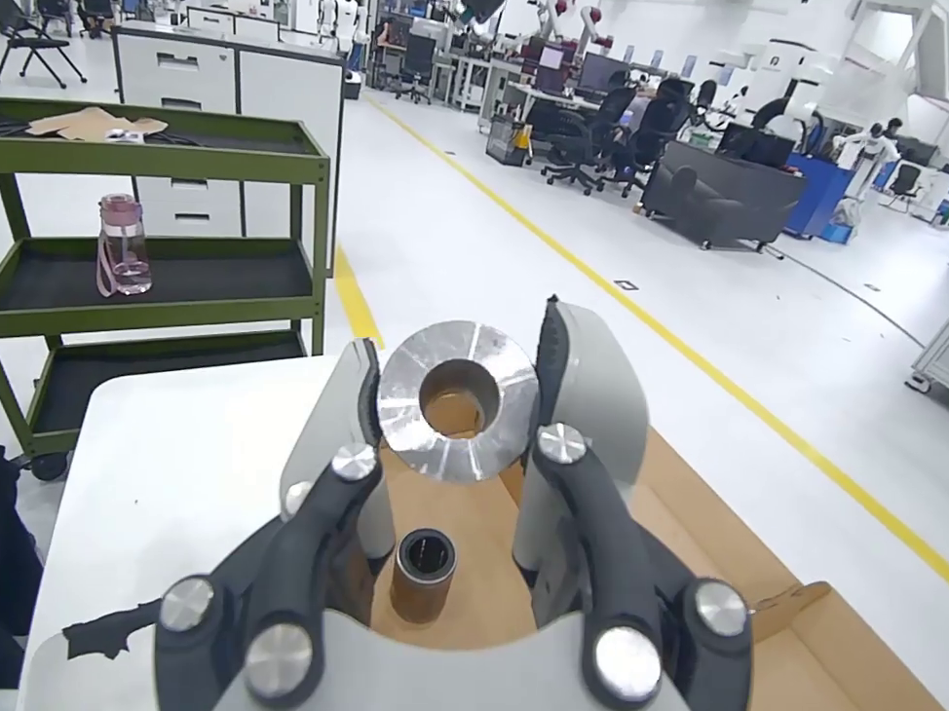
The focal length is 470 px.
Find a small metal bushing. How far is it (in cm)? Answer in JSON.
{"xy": [427, 554], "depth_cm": 40.3}
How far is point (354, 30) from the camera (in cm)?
533.0
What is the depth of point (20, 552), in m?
0.604
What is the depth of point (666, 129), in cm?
365.6
